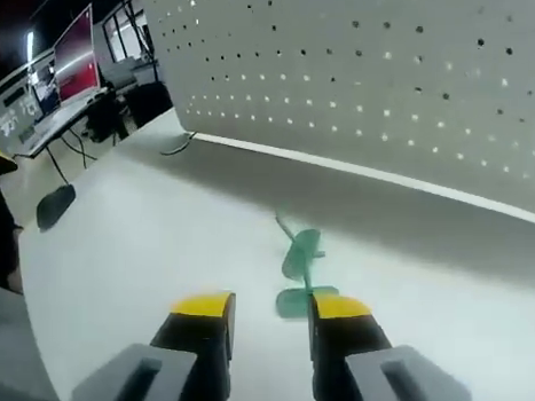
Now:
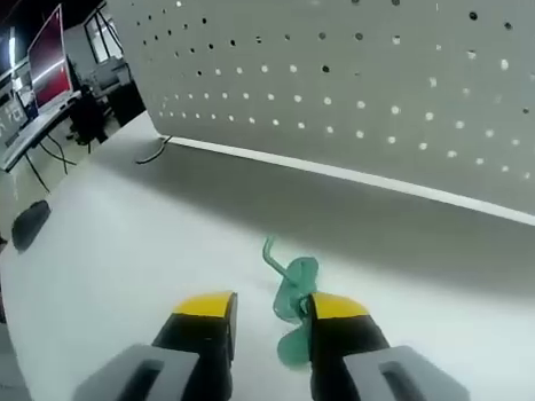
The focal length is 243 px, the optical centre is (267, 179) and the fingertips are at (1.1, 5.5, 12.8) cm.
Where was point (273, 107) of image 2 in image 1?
[288, 108]
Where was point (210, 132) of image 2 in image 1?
[232, 129]
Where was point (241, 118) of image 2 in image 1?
[261, 118]
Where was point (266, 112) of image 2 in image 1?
[282, 113]
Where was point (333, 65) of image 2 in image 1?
[339, 76]
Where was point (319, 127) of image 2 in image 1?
[326, 127]
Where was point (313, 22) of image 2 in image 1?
[324, 37]
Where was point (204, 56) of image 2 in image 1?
[230, 62]
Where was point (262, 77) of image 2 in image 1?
[280, 83]
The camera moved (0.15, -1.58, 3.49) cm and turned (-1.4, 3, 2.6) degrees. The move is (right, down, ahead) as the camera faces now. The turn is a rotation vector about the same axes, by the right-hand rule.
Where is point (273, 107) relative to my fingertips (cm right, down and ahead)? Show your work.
Same point in image 1: (288, 108)
Lens distortion: small
Corrected for the turn = (288, 108) rotated by (1.4, -3, -2.6) degrees = (272, 101)
Disparity in y = 101 - 107 = -6 px, too small to triangulate
Estimated depth ≈ 20.5 cm
Right of the camera ≈ 0.5 cm
Down from the camera ≈ -6.3 cm
From the fingertips = (right, down, depth) - fingertips = (0.5, -6.3, 20.5) - (1.1, 5.5, 12.8) = (-0.6, -11.8, 7.7) cm
Between the fingers? no
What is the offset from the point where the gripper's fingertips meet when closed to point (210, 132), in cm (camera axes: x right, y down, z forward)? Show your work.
Same point in image 1: (232, 129)
Lens distortion: small
Corrected for the turn = (232, 129) rotated by (1.4, -3, -2.6) degrees = (216, 124)
Disparity in y = 124 - 132 = -8 px, too small to triangulate
Estimated depth ≈ 27.3 cm
Right of the camera ≈ -6.6 cm
Down from the camera ≈ -5.5 cm
From the fingertips = (right, down, depth) - fingertips = (-6.6, -5.5, 27.3) - (1.1, 5.5, 12.8) = (-7.7, -11.0, 14.5) cm
Between the fingers? no
